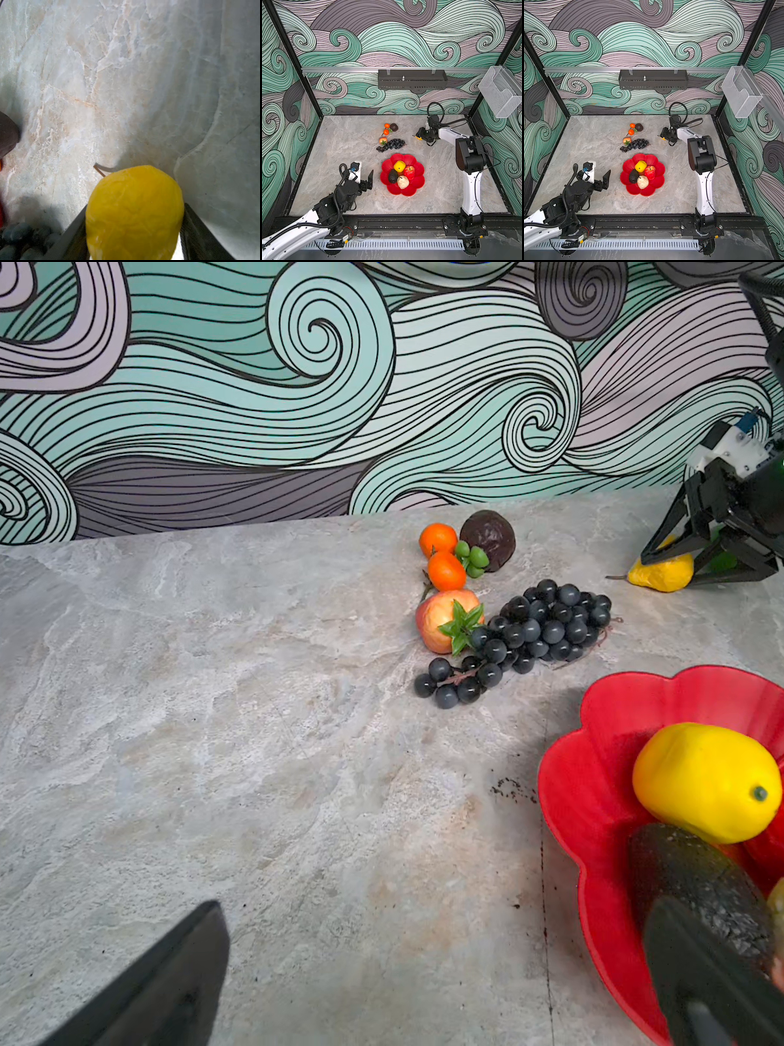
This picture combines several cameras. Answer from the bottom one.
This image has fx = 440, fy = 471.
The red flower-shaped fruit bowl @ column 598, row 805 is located 8.5 in from the end effector's fingertips.
